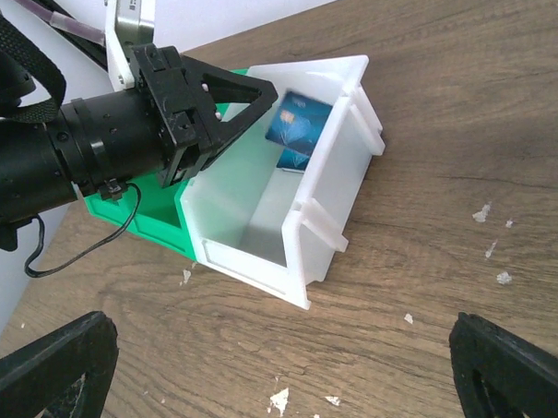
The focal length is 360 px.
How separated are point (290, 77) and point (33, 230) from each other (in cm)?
55.2

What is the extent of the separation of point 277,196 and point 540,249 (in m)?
0.21

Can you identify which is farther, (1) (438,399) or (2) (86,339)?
(1) (438,399)

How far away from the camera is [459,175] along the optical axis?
0.26m

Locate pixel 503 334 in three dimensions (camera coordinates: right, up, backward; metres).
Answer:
(0.050, -0.028, -0.079)

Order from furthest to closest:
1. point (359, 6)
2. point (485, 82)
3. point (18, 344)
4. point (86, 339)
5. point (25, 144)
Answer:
point (18, 344), point (359, 6), point (485, 82), point (25, 144), point (86, 339)

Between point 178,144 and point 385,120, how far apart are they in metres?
0.20

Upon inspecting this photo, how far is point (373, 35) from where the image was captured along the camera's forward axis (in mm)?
384

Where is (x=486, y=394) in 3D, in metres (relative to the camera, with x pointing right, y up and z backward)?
(0.048, -0.042, -0.082)

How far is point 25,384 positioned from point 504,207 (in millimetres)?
264

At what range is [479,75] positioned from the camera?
29.3cm

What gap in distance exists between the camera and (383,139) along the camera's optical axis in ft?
1.04

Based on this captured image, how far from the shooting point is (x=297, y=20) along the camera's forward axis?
47.8 centimetres

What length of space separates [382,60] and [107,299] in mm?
409

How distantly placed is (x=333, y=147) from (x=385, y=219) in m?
0.07

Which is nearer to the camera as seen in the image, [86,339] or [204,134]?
[86,339]

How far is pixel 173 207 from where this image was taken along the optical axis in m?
0.40

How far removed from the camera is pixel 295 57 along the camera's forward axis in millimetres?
442

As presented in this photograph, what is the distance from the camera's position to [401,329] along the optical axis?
0.787 ft

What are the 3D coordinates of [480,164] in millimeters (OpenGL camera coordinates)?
(146, 32, -260)

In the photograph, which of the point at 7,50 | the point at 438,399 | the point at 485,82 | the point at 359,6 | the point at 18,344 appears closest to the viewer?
the point at 7,50

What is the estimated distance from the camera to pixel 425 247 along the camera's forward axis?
255 millimetres

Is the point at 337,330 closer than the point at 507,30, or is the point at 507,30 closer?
the point at 337,330
